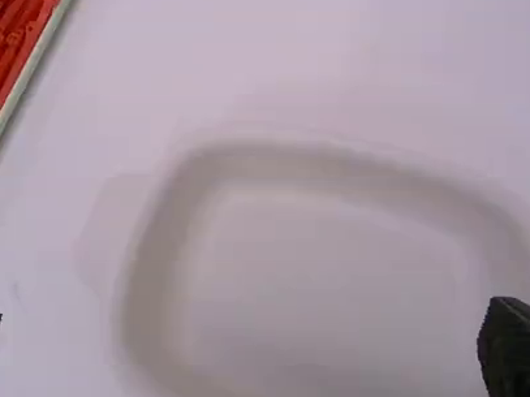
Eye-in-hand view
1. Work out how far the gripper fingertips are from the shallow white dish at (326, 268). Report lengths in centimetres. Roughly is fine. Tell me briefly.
18 cm away.
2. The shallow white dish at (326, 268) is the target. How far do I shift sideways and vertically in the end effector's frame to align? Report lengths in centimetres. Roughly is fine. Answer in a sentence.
You'd move 5 cm right and 10 cm down.
